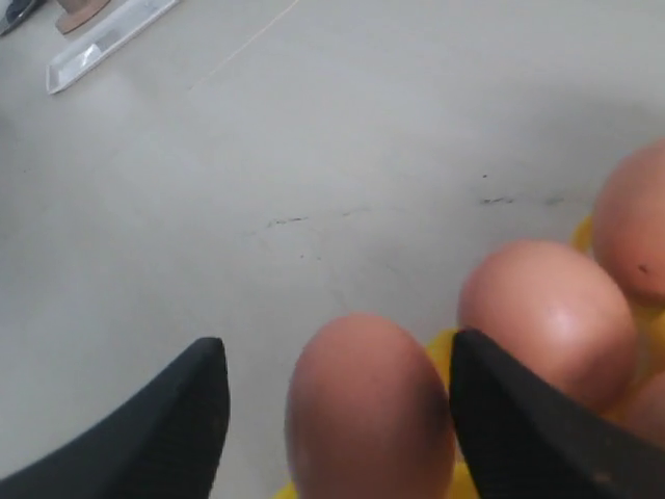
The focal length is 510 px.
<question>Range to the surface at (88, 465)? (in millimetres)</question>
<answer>The surface at (88, 465) sits about 70mm away.</answer>
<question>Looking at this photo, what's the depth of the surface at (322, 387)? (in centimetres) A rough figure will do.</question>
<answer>It's 12cm away.</answer>
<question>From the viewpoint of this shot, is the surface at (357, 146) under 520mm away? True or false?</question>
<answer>True.</answer>
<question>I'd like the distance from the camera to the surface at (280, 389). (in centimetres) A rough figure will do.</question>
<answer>23cm.</answer>
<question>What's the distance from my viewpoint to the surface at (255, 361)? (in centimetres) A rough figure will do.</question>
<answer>That's 25cm.</answer>
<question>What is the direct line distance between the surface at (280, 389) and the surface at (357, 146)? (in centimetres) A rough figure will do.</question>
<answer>About 16cm.</answer>
